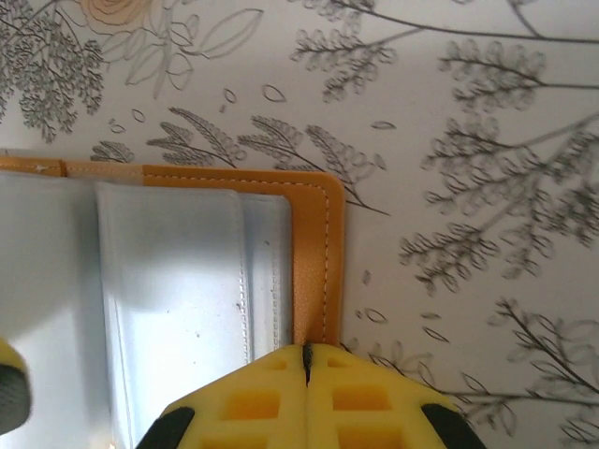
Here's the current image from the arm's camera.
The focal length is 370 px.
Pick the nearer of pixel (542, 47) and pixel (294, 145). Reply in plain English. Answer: Pixel (542, 47), it seems.
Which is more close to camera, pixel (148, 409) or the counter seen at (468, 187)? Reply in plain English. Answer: The counter seen at (468, 187) sits closer.
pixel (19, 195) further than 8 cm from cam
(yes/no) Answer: yes
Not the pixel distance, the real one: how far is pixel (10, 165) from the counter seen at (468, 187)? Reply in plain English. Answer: About 16.4 cm apart.
